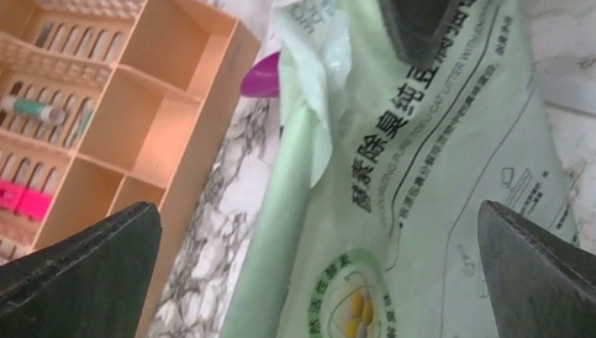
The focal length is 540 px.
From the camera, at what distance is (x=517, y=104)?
240 mm

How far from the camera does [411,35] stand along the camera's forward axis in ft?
0.693

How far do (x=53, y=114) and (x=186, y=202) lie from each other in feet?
0.682

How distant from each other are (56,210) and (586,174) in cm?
39.8

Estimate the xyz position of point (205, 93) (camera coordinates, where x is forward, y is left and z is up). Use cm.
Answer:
(51.9, 8.7, 7.3)

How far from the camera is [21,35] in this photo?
2.123ft

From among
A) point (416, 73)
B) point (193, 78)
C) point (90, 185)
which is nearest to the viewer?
point (416, 73)

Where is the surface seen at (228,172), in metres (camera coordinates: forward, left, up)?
(0.482, 0.060, -0.002)

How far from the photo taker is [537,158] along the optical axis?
25.1 cm

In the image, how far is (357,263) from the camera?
20.3 centimetres

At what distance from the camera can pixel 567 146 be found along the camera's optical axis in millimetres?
367

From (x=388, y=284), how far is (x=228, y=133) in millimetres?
308

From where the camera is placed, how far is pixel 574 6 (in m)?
0.395

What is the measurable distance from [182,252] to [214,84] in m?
0.148

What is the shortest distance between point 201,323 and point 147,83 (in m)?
0.207

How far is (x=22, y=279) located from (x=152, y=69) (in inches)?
16.26

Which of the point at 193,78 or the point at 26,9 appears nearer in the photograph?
the point at 193,78

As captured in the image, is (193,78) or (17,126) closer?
(193,78)

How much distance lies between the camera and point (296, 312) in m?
0.183

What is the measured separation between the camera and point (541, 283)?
10.3cm

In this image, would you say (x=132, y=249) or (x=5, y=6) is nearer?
(x=132, y=249)

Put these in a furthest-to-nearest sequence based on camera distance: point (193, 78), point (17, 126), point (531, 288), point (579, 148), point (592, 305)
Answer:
1. point (17, 126)
2. point (193, 78)
3. point (579, 148)
4. point (531, 288)
5. point (592, 305)

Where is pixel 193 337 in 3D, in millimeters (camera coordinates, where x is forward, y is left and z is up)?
(447, 84, -136)
